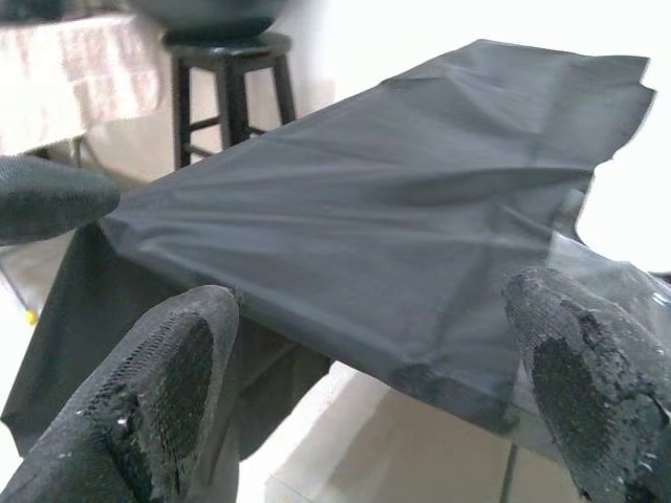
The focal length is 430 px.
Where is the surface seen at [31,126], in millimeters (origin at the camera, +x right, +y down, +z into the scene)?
(-640, -255, 867)

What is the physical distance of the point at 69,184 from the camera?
0.482 feet

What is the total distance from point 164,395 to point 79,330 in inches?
9.09

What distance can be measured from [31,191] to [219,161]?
13.7cm

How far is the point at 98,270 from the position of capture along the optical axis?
23.9cm

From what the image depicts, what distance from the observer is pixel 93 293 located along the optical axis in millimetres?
247

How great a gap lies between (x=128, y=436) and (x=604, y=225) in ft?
0.58

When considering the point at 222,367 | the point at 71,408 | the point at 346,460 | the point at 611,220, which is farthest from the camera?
the point at 346,460

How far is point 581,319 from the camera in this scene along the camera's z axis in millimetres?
70

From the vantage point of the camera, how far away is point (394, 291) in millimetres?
173

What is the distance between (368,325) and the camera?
0.16 metres

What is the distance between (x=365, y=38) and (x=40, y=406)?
92.2 centimetres

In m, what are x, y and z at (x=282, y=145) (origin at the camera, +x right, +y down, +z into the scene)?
(-0.039, -0.072, 0.292)

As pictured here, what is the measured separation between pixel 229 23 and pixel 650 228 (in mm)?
877

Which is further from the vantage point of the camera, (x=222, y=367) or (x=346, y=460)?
(x=346, y=460)

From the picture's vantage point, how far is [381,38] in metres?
0.92

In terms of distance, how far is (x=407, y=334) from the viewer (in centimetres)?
15.5

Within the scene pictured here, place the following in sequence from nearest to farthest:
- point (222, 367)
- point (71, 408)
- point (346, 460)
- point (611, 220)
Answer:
point (71, 408)
point (222, 367)
point (611, 220)
point (346, 460)

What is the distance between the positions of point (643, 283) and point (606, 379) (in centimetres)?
11.7

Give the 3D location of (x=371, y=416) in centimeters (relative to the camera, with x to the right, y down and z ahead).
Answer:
(6.9, 35.7, 89.7)

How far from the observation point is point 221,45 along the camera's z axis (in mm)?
842

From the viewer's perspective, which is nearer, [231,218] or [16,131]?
[231,218]

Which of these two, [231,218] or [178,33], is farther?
[178,33]
